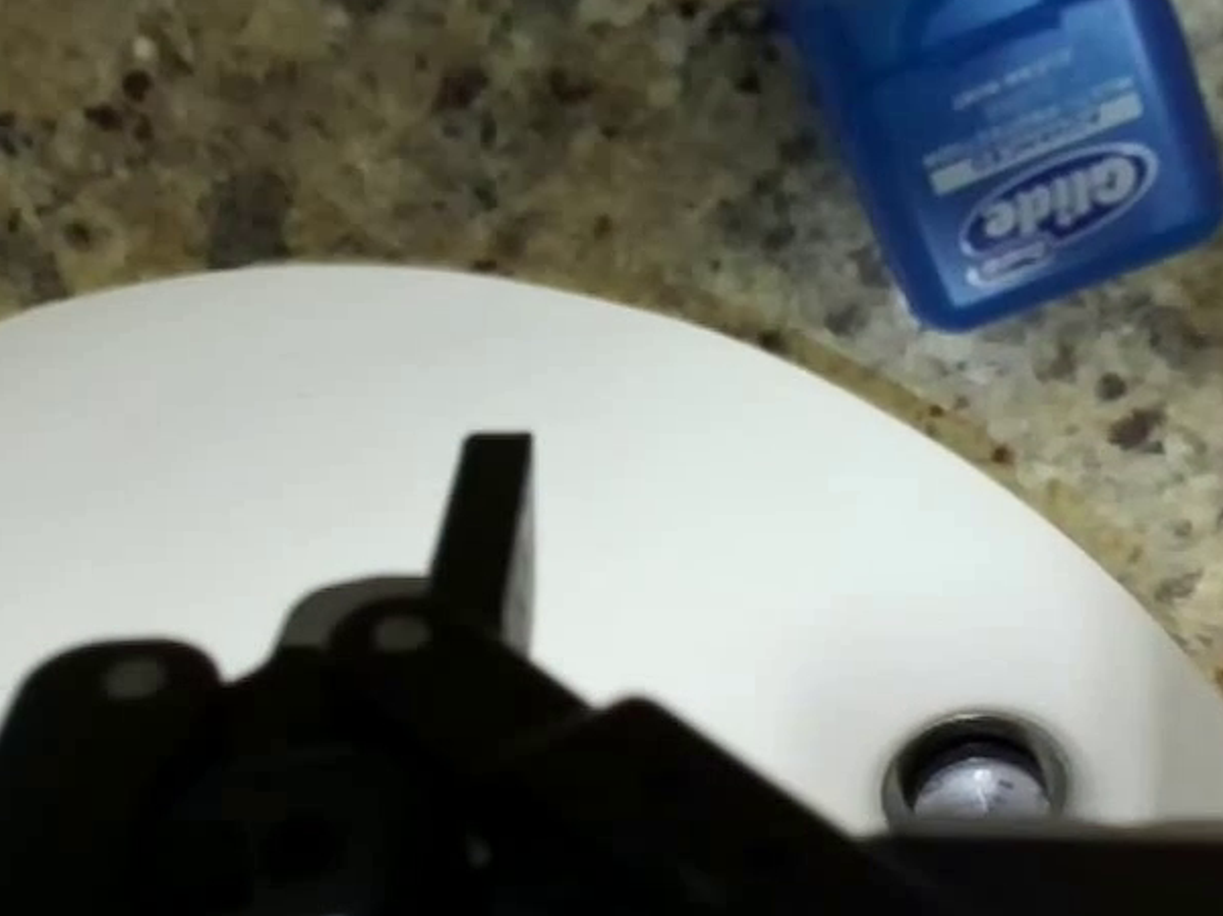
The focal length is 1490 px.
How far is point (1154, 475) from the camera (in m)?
0.204
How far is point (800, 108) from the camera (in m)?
0.187
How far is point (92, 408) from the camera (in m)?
0.215
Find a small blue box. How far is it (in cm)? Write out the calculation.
Position in the image: (979, 13)
Opposite edges: (847, 161), (1175, 17)
Span in the image = sqrt((1175 - 847)**2 + (161 - 17)**2) = 358 px
True span ~ 3.9 cm
Depth = focal length * true span / span in the image = 1490 * 3.9 / 358 = 16.2 cm
